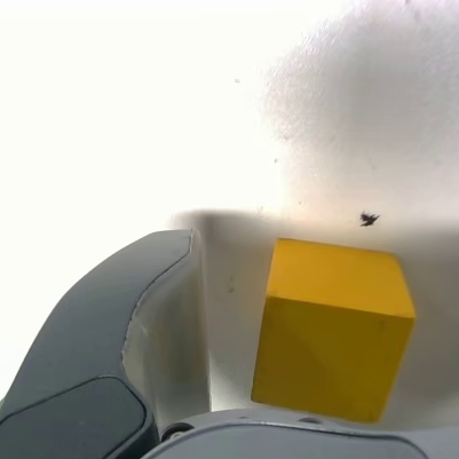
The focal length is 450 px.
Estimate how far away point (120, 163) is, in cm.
15.7
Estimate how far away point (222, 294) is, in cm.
17.3
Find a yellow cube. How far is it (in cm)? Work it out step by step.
Location: (332, 332)
Opposite edges: (262, 320), (408, 343)
Apparent size = sqrt((408 - 262)**2 + (343 - 320)**2) = 148 px
True size ~ 4.0 cm
Depth = focal length * true size / apparent size = 450 * 4.0 / 148 = 12.2 cm
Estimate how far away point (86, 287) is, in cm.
9.7
